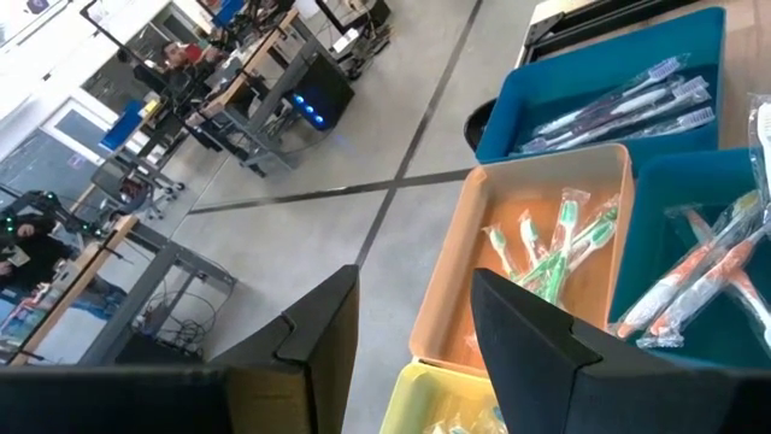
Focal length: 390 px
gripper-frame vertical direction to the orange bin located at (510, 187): down
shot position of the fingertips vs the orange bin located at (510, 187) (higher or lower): lower
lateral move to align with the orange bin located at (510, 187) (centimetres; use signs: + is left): -15
